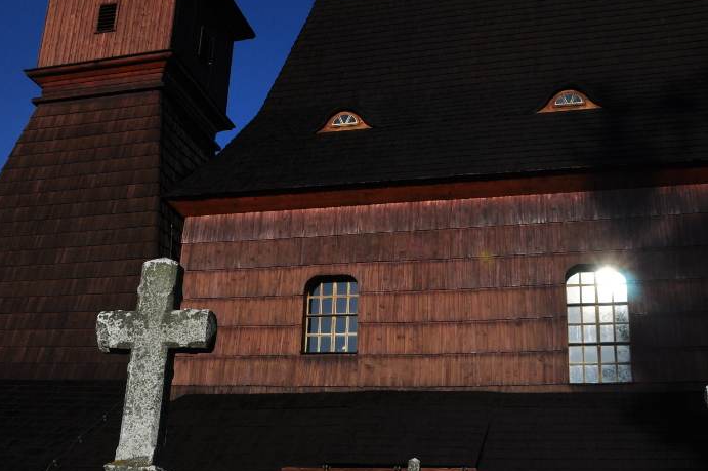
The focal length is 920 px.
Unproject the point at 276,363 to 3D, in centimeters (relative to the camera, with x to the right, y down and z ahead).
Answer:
(-140, 228, 1640)

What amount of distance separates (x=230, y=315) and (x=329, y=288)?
1918 millimetres

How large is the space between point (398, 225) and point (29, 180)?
9.60 metres

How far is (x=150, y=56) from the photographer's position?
2179cm

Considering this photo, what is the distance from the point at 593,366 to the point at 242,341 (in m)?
6.06

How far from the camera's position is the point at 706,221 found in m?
15.2

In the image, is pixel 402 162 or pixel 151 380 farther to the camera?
pixel 402 162

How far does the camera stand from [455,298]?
16027 millimetres

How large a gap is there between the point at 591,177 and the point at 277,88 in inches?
314

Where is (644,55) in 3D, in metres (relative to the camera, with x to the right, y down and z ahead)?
(5.69, -3.54, 18.51)

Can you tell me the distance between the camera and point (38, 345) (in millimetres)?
18302

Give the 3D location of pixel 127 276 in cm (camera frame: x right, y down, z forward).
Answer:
(-465, 85, 1852)

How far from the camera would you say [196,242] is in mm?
17762

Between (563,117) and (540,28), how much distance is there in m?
3.67

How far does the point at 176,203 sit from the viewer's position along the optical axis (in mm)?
17862

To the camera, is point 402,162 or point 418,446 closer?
point 418,446

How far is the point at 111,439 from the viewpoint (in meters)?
15.2

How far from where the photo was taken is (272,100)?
67.4ft

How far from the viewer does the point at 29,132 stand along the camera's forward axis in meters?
22.0

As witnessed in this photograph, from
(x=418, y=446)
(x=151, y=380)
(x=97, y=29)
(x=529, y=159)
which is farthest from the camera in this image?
(x=97, y=29)

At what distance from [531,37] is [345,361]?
847cm

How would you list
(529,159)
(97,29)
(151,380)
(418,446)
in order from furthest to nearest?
1. (97,29)
2. (529,159)
3. (418,446)
4. (151,380)
